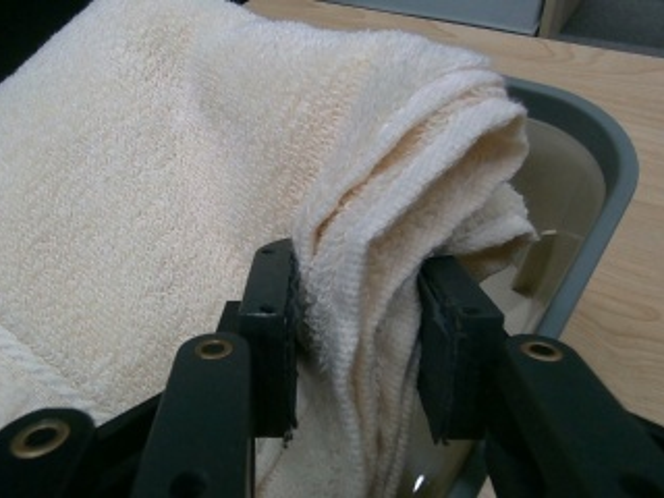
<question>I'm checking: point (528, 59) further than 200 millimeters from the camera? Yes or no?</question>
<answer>Yes.</answer>
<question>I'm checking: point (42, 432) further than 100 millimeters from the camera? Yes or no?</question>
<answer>No.</answer>
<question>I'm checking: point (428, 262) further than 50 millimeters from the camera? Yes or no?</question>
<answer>Yes.</answer>
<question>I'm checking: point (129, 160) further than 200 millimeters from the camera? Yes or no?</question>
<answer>No.</answer>
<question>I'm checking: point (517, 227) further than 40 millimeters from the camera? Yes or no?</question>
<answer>Yes.</answer>
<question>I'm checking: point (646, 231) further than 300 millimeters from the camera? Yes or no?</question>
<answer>No.</answer>
